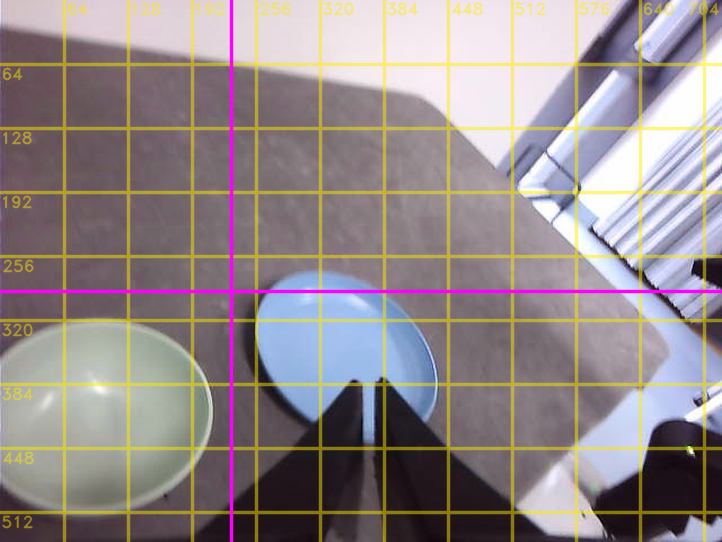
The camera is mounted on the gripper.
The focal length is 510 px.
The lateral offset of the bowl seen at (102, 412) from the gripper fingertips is 19.7 centimetres to the left.
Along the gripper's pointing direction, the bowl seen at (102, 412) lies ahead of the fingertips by 21.4 centimetres.
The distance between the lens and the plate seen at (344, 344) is 53.7 centimetres.
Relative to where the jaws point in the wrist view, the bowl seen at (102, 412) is 15.9 centimetres down.
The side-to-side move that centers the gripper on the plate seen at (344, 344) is 2.7 centimetres to the left.
